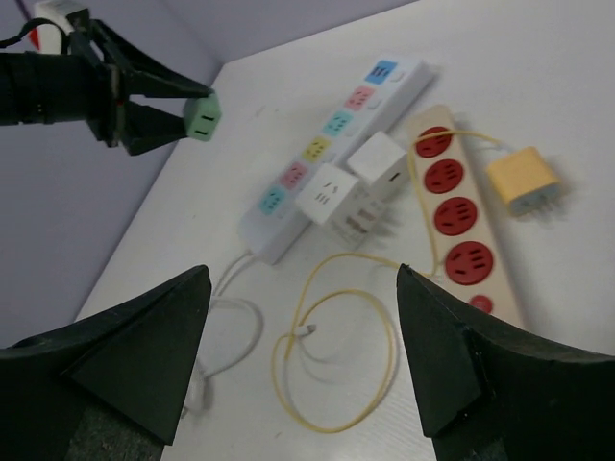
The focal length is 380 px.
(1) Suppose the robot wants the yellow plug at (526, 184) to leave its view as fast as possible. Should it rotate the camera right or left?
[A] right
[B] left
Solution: [B]
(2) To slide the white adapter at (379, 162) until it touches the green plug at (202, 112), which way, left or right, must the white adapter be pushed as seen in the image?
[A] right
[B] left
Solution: [B]
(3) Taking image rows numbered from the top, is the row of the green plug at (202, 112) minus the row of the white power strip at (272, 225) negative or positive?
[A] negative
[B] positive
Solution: [A]
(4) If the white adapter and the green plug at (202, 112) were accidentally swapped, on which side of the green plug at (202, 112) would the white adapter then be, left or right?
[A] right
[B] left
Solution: [B]
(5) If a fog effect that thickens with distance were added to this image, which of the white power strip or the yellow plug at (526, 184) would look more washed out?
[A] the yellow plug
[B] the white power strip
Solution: [B]
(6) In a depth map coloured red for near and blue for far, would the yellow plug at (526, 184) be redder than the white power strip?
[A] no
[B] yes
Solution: [B]
